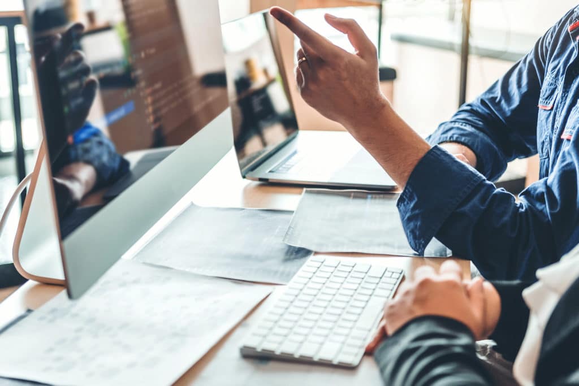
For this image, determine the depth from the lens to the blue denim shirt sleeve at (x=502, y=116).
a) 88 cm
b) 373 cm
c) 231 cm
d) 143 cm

d

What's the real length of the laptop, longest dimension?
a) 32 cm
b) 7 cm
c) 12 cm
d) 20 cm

a

